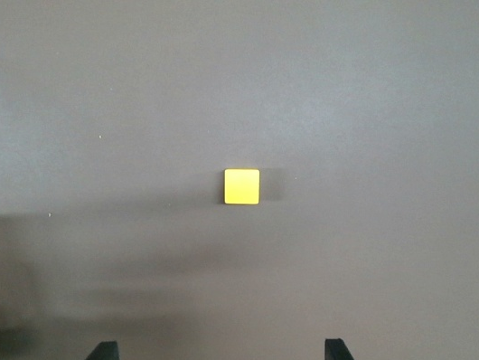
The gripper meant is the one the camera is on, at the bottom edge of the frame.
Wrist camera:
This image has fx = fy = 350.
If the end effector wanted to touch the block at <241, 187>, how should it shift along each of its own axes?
9 millimetres right, 64 millimetres up and 362 millimetres forward.
